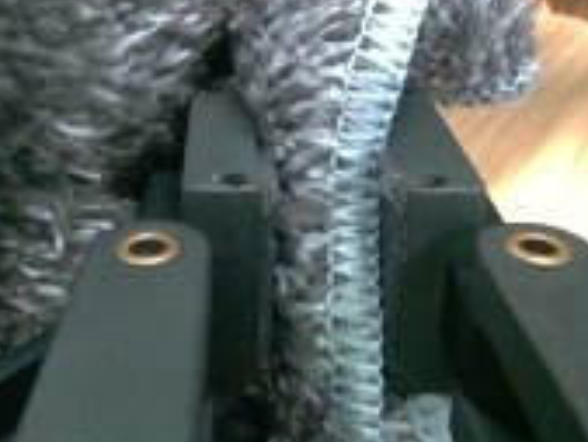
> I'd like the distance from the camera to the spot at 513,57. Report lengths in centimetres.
The range from the camera to the spot at 513,57 is 11.9 centimetres.
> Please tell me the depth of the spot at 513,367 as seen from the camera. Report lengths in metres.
The spot at 513,367 has a depth from the camera of 0.067 metres.
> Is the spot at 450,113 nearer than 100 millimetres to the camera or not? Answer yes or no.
no
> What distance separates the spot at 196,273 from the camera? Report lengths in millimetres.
The z-distance from the camera to the spot at 196,273 is 71 millimetres.
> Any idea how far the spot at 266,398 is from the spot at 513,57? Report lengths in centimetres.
The segment joining the spot at 266,398 and the spot at 513,57 has a length of 6.6 centimetres.
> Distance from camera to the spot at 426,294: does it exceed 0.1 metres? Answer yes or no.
no
